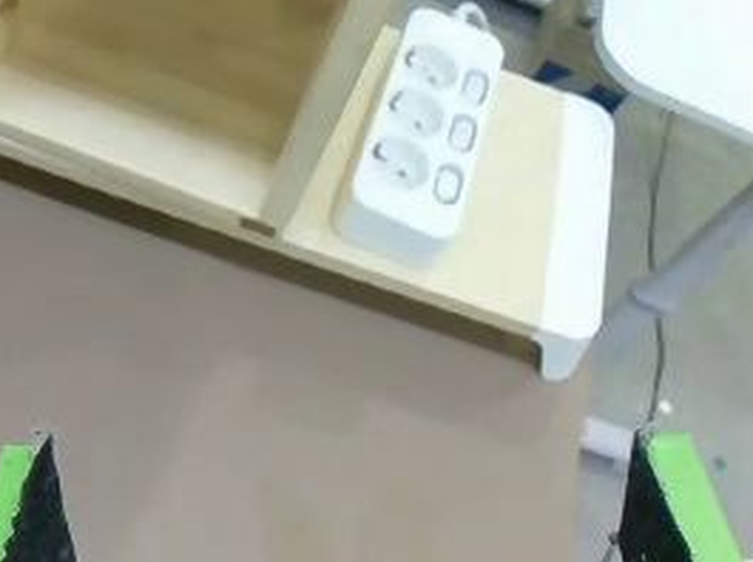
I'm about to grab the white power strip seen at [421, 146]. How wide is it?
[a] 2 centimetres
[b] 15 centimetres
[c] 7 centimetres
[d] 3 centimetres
[c] 7 centimetres

